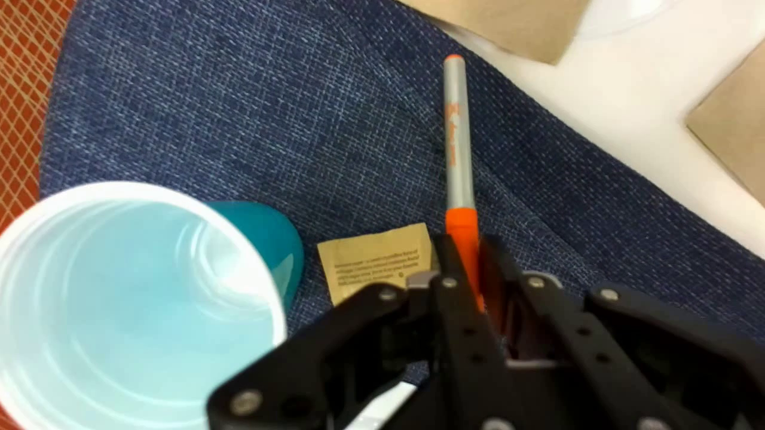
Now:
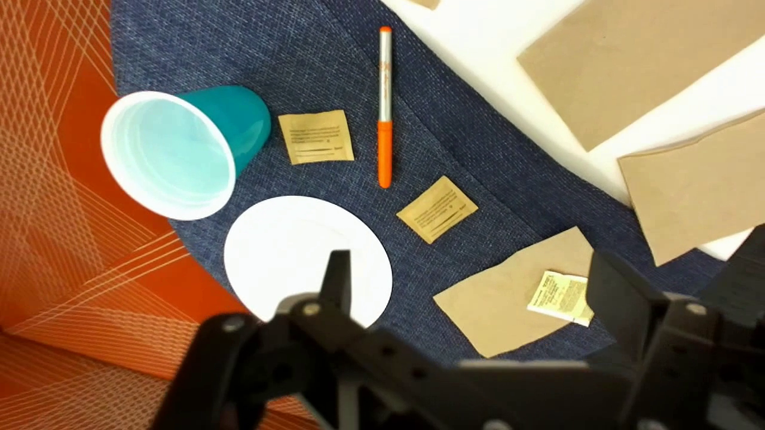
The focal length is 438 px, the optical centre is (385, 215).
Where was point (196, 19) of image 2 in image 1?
[189, 108]
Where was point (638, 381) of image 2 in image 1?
on the gripper
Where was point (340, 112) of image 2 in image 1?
[420, 227]
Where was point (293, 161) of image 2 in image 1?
hidden
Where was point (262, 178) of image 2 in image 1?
hidden
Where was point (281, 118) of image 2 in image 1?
[321, 247]
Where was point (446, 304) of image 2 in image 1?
out of view
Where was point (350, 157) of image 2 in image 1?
hidden
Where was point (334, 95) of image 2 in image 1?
[409, 202]
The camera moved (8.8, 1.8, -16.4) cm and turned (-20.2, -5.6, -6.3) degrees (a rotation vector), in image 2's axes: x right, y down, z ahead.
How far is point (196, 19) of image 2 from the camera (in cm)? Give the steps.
In image 1: (189, 108)
Lens distortion: small
Corrected for the turn = (189, 108) rotated by (20.2, 5.6, 6.3) degrees = (233, -94)
Shift in y = -94 - 19 = -113 px
Pixels from centre = -94 - 215 = -309 px
Depth = (focal length * move down - pixels from centre * move ahead) / shift = (438 * 1.8 - (-309) * (-16.4)) / (-113) = (788.4 - 5067.6) / (-113) = -4279.2 / (-113) = 37.9 cm
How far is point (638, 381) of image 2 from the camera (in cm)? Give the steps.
In image 1: it moves with the camera, so can't triangulate
Estimated depth: about 8.1 cm
